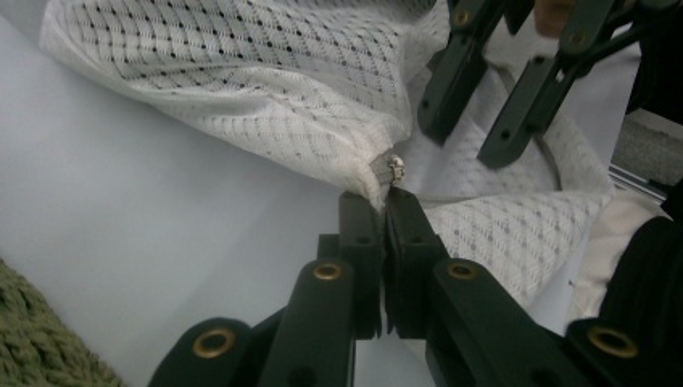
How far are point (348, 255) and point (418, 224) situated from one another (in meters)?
0.019

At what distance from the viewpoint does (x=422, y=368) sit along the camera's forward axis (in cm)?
13.7

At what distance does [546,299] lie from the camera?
0.156m

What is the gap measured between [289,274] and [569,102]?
0.724 feet

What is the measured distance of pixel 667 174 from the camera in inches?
45.94

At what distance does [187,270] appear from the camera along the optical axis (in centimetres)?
15.2

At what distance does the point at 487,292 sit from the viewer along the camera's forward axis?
2.49 inches

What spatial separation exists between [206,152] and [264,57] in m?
0.068

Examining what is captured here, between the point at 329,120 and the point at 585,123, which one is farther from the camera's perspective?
the point at 585,123

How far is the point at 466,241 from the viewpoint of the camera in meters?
0.130

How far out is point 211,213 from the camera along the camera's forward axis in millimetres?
168

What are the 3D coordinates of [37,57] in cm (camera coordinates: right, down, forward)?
(-18.0, -8.1, 20.6)

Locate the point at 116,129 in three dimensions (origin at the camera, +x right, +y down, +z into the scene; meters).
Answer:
(-0.120, -0.034, 0.186)

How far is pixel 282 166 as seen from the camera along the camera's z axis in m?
0.187

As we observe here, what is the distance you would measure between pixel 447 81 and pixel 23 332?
0.181 metres

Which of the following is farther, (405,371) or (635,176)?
(635,176)

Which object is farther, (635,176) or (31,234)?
(635,176)
